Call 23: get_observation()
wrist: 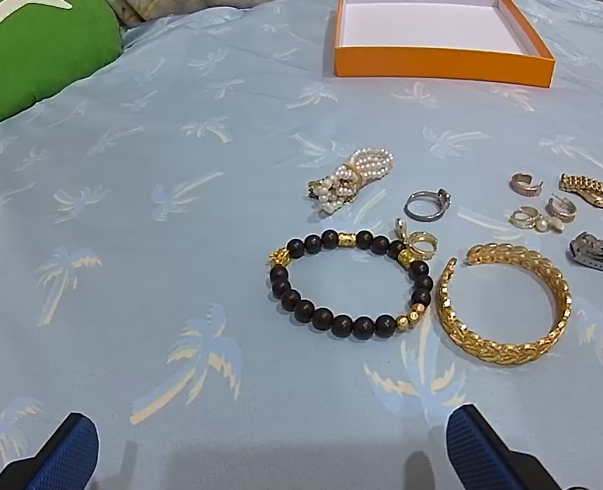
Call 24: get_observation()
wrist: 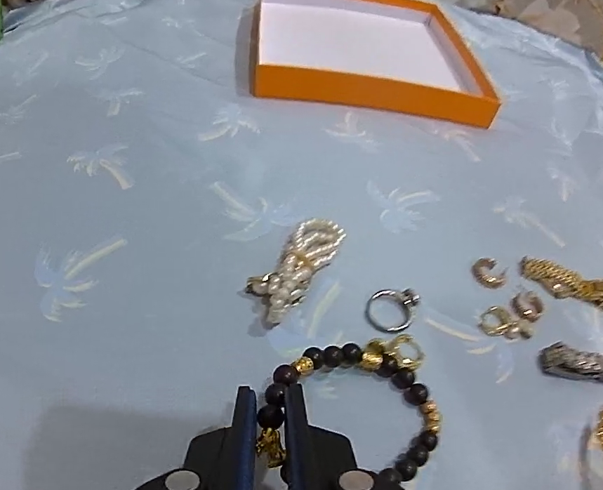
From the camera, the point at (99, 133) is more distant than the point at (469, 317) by 0.072 m.
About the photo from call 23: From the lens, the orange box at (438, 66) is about 0.348 m away.
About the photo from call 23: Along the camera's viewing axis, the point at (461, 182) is 0.230 m out.
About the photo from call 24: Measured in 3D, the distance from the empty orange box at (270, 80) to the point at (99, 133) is 0.130 m.
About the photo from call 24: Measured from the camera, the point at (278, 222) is 0.213 m away.
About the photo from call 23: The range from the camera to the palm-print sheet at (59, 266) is 0.209 m.
